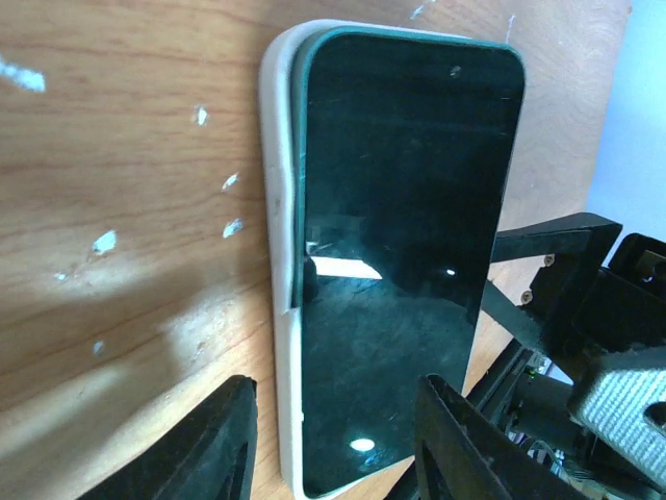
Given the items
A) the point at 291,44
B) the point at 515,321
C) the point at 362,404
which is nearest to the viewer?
the point at 291,44

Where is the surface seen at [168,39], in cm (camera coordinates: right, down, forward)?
(-3.1, -4.1, 7.9)

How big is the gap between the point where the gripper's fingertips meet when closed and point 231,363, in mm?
33

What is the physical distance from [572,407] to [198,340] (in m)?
0.09

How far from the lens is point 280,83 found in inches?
3.56

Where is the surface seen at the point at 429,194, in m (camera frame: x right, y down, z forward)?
(0.028, -0.016, 0.114)

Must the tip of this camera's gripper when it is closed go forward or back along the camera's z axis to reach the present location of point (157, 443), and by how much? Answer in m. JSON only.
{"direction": "back", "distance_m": 0.033}

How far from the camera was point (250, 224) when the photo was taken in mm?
106

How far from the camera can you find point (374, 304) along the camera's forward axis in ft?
0.39

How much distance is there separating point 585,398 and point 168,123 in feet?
0.35

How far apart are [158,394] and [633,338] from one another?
18.0 centimetres

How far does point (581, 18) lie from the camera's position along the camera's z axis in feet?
1.07

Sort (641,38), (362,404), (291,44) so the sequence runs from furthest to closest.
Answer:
(641,38), (362,404), (291,44)

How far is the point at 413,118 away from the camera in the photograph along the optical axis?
0.10m

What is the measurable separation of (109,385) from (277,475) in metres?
0.08

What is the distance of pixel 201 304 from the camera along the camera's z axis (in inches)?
3.91

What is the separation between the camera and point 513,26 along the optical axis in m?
0.22

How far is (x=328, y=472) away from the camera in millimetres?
141

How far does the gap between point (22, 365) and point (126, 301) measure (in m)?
0.02

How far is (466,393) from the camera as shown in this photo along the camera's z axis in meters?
0.31

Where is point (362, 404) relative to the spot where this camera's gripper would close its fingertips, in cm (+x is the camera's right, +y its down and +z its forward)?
(1.0, 1.6, 3.9)

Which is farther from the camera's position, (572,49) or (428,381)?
(572,49)

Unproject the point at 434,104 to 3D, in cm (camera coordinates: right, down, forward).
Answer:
(2.7, -3.8, 10.4)

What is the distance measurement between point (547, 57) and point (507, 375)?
266 millimetres

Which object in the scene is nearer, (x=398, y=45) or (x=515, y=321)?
(x=398, y=45)

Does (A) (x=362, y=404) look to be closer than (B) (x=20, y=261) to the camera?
No

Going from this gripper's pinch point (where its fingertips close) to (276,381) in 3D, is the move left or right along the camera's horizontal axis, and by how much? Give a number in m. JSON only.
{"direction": "left", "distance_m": 0.018}
